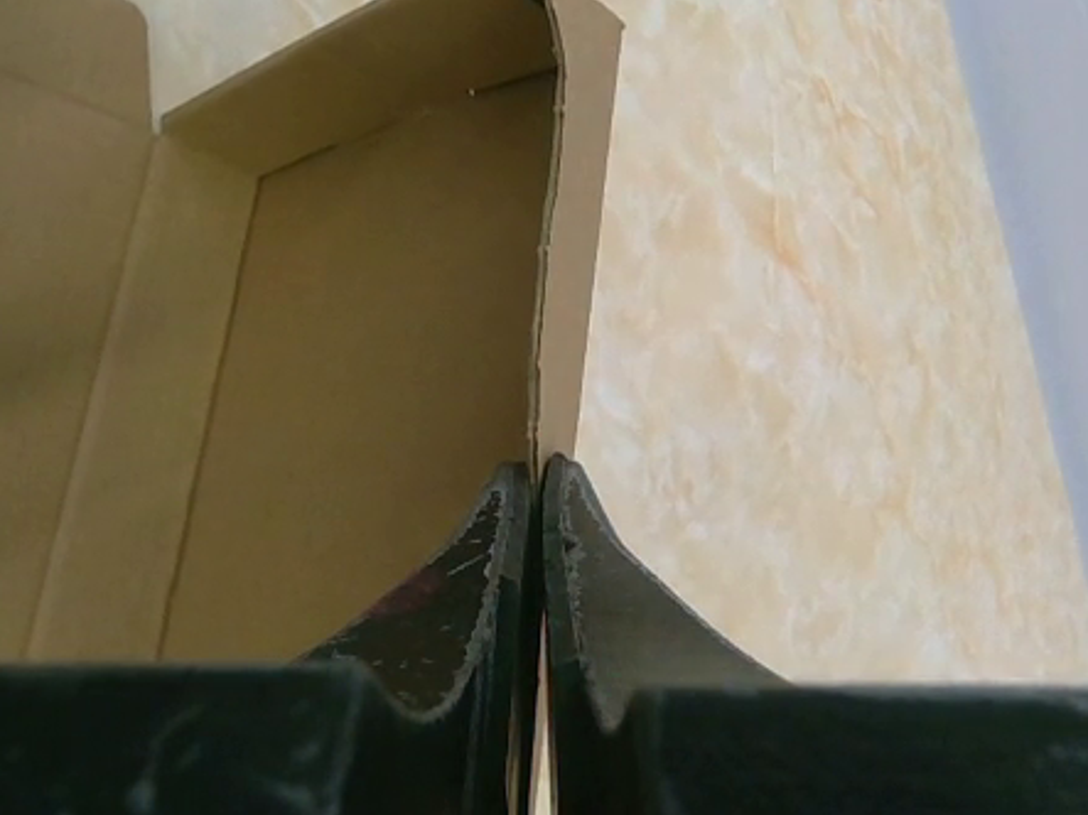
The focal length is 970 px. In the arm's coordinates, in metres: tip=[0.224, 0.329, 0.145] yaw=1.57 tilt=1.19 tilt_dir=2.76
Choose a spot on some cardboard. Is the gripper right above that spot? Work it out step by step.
Cardboard: at (133, 393)
Spot straight below the gripper: (336, 488)
Error right in the picture ≈ -0.015 m
Error up in the picture ≈ 0.024 m
Picture right, in the arm's axes = (cos(yaw), sin(yaw)) = (cos(1.57), sin(1.57)) = (0.001, 1.000)
Picture up, in the arm's axes = (-sin(yaw), cos(yaw)) = (-1.000, 0.001)
Move = error right × picture right + error up × picture up = -0.015 × (0.001, 1.000) + 0.024 × (-1.000, 0.001) = (-0.024, -0.015) m
Goal = tip + move = (0.224, 0.329) + (-0.024, -0.015) = (0.200, 0.314) m
Distance to move = √((-0.024)² + (-0.015)²) = 0.028 m
Lined up (within 0.02 m)? 0.028 ≥ 0.02, so no
